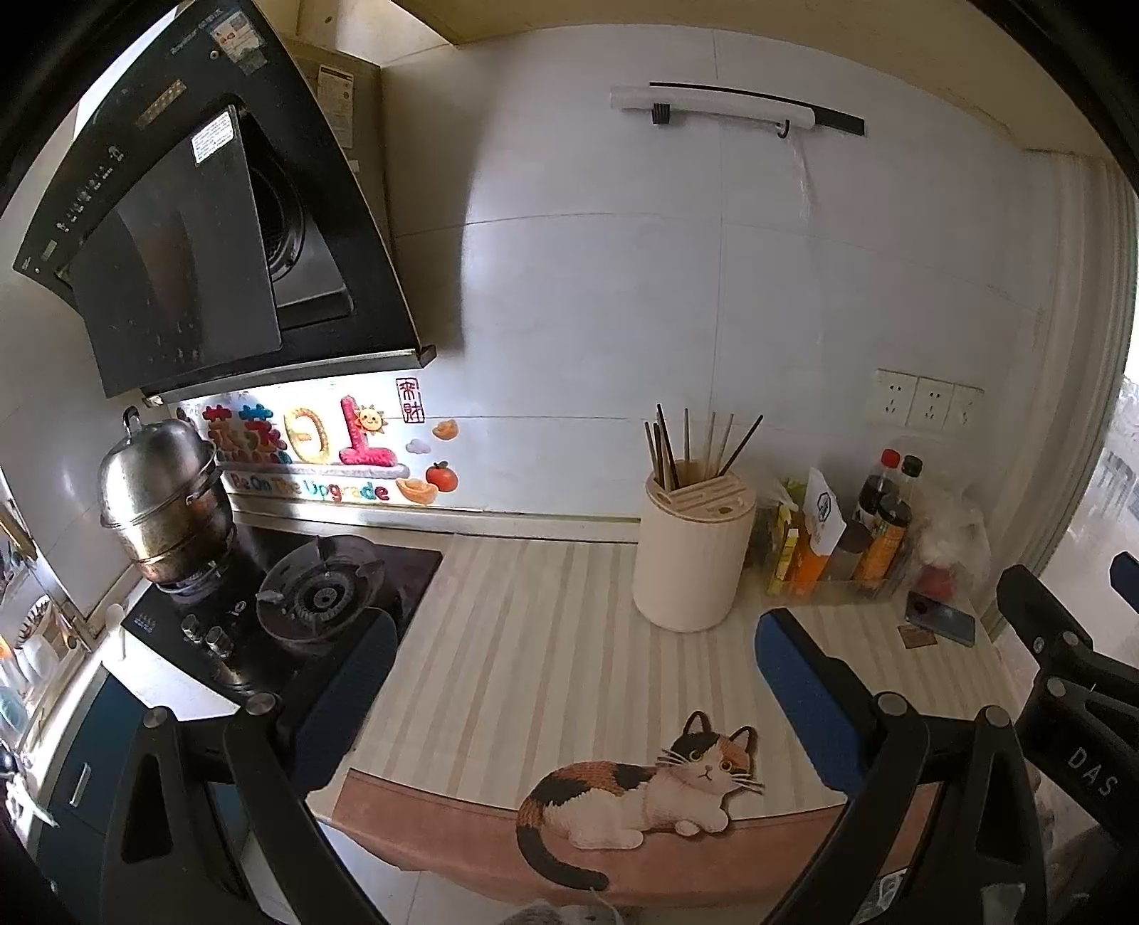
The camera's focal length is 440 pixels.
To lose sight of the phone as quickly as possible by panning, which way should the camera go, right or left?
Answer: left
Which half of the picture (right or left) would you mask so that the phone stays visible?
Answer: left
